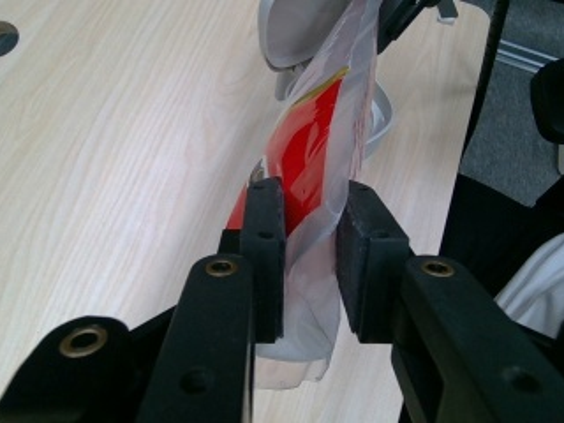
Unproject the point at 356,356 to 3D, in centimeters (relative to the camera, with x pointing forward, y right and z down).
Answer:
(33.2, 6.5, 12.6)

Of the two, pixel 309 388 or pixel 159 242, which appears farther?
pixel 159 242

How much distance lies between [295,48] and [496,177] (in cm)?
98.4

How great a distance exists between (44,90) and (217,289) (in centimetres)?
43.0

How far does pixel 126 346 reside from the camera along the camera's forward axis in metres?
0.061

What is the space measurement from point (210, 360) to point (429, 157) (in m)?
0.384

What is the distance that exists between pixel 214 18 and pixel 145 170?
0.654 feet

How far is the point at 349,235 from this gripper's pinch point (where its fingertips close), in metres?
0.019

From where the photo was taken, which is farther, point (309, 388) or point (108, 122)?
point (108, 122)

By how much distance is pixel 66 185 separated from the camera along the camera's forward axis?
0.368 m

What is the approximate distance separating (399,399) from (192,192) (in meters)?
0.261

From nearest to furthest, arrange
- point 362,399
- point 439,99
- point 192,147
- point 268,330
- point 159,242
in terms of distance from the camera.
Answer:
point 268,330
point 362,399
point 159,242
point 192,147
point 439,99

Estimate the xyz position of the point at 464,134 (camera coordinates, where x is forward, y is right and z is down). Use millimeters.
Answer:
(404, 193, -81)

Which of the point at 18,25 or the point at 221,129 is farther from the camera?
the point at 18,25

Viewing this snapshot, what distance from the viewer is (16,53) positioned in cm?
41.2

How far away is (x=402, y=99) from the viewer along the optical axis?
41.5 cm

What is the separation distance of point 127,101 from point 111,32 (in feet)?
0.308

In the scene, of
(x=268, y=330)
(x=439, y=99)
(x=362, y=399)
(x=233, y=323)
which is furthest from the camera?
(x=439, y=99)

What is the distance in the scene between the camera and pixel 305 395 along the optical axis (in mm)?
320

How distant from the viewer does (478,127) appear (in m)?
1.116

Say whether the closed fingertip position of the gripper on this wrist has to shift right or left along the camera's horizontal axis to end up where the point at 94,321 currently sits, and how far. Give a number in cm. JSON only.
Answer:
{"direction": "left", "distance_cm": 4.2}

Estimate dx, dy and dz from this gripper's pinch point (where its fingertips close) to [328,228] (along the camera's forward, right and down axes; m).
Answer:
(-0.011, 0.002, 0.002)

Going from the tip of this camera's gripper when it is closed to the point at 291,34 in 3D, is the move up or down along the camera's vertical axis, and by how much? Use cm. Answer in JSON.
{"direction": "up", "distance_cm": 12.6}

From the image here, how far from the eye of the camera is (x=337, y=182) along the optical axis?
105 mm

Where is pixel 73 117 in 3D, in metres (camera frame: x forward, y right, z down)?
(0.391, -0.215, -0.097)

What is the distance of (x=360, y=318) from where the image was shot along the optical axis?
90mm

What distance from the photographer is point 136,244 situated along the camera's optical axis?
354 millimetres
